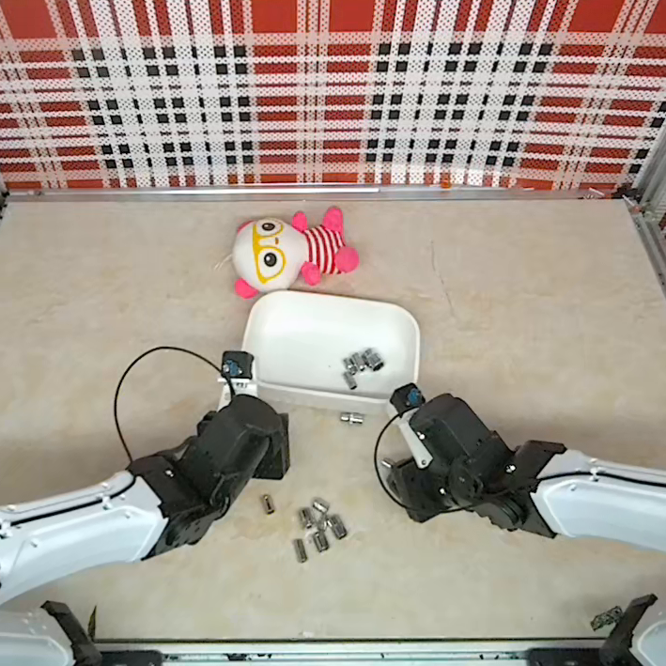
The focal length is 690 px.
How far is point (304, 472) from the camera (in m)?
0.917
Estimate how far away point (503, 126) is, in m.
1.195
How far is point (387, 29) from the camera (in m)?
1.039
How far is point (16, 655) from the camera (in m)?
0.561
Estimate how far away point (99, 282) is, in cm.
112.1
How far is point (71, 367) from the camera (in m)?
1.005
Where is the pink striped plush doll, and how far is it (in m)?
(270, 254), 1.053 m
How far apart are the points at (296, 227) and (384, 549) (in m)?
0.492
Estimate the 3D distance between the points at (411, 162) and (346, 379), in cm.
47.3
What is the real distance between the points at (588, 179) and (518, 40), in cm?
34.1
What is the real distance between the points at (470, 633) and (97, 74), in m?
0.944
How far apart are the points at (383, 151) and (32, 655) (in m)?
0.934
